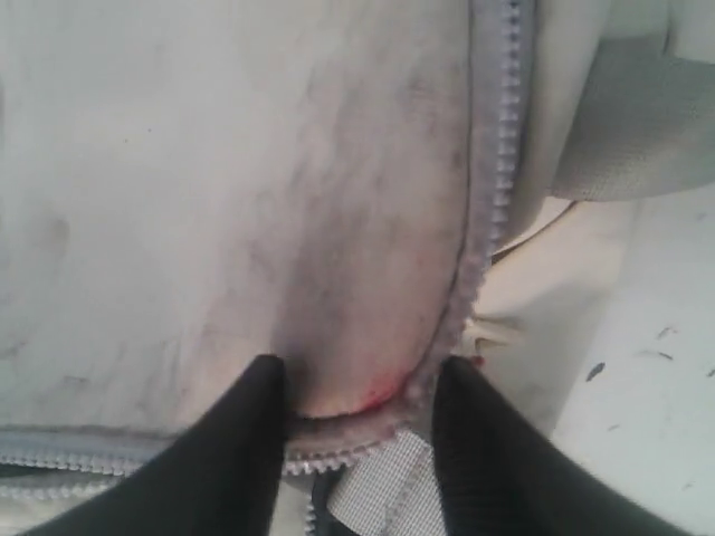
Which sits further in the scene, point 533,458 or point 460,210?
point 460,210

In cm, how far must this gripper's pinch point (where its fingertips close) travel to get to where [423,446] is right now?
6.4

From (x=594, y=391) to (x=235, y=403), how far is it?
0.156 meters

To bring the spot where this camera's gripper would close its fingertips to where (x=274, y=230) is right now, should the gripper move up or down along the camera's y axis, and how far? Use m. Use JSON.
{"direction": "up", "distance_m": 0.035}

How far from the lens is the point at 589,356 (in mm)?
202

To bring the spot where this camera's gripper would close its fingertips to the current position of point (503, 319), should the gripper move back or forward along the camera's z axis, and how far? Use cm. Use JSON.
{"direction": "forward", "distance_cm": 7.9}

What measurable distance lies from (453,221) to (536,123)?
27 millimetres

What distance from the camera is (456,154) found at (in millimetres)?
117

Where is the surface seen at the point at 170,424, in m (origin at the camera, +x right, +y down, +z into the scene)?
(-0.047, 0.046, 0.140)

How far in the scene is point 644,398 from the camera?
0.642 feet

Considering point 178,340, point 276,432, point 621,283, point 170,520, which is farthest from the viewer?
point 621,283

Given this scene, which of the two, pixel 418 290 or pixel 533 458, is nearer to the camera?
pixel 533 458

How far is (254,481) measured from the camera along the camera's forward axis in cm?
8.7

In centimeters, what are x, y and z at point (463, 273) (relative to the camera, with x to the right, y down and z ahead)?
(2.2, 0.6, 11.5)

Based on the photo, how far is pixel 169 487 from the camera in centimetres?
6.9

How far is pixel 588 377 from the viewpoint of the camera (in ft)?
0.662

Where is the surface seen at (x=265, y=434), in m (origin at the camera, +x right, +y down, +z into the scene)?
(-0.015, 0.032, 0.093)

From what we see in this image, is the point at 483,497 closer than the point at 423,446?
Yes

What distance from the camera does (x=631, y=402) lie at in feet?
0.646

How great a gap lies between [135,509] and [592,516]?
5.3 cm

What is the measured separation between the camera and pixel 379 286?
0.401 feet

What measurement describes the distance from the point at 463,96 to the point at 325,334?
2.39 inches

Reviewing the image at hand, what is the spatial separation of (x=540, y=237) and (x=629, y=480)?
0.092 m

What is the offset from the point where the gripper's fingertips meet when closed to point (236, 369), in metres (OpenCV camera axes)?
(-0.031, -0.001, 0.016)

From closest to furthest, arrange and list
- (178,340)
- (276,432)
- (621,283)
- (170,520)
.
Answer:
(170,520), (276,432), (178,340), (621,283)

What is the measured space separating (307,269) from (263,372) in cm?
3.4

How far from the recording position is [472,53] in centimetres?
11.5
